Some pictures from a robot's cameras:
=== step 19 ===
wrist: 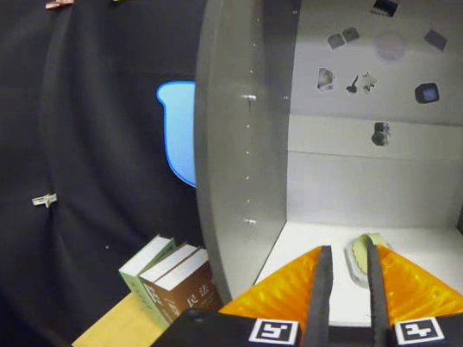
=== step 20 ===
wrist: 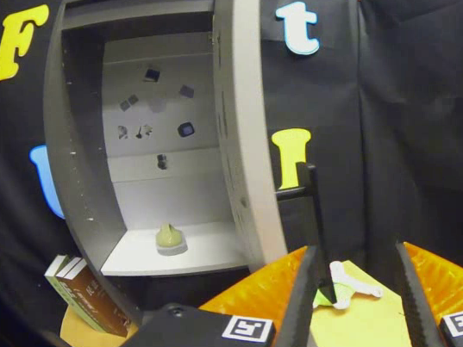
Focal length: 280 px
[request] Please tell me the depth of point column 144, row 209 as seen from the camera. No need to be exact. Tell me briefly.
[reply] Around 80 centimetres.
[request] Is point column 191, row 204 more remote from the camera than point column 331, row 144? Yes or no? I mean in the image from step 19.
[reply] yes
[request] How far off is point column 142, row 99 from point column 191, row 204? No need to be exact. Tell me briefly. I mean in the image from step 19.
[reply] 35 centimetres or so.
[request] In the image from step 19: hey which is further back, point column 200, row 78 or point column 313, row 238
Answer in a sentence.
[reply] Point column 313, row 238 is the farther one.
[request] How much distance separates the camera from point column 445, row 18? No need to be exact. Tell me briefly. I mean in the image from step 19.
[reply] Depth: 33 centimetres.
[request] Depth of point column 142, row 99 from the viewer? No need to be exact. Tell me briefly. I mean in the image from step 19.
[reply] Roughly 73 centimetres from the viewpoint.
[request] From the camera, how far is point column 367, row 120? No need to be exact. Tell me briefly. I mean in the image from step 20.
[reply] Looks like 115 centimetres.
